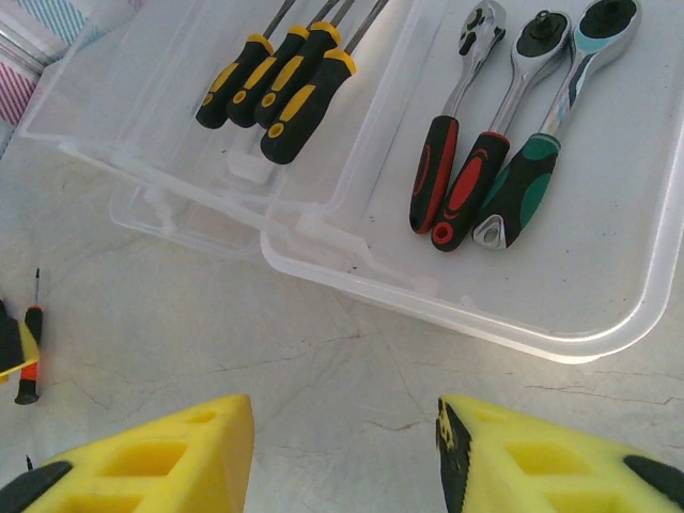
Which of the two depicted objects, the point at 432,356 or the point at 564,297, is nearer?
the point at 564,297

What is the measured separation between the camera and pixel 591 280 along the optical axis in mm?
187

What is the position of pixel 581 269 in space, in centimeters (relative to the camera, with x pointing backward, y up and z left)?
(-19.0, -0.5, -11.2)

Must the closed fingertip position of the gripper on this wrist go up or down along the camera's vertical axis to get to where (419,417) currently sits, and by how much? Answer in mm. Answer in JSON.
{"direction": "down", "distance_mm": 42}

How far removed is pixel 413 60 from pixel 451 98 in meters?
0.054

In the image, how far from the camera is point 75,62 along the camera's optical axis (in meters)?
0.243

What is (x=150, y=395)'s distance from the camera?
293mm

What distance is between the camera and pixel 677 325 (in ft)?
0.548

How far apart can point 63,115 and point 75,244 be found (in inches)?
8.79

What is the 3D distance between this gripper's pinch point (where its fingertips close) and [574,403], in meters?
0.130

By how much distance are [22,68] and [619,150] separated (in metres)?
0.872

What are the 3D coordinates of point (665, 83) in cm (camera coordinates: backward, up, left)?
(-20.2, 8.5, -15.9)

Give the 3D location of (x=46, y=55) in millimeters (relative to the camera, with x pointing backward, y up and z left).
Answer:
(-698, 340, 487)

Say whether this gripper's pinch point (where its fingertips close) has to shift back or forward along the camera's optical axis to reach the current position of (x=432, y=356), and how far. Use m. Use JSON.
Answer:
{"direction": "forward", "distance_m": 0.117}

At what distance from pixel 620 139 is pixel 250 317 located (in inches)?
9.02

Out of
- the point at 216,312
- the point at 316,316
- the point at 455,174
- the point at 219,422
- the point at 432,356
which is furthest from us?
the point at 216,312

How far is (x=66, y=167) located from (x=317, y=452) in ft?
1.542

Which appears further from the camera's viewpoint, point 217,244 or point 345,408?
point 217,244

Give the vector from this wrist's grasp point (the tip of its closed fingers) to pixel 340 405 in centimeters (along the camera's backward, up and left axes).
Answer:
(-13.0, -4.4, 0.0)

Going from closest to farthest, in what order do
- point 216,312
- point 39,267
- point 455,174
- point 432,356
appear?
point 432,356, point 455,174, point 216,312, point 39,267

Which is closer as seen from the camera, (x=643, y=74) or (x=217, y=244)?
(x=643, y=74)

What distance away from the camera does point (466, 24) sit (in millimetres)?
257

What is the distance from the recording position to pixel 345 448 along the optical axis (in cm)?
21.3

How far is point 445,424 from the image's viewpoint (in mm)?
86

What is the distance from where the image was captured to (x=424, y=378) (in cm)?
20.7

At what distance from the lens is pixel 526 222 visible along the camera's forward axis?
19.9cm

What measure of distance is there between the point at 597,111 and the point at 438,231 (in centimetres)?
10.1
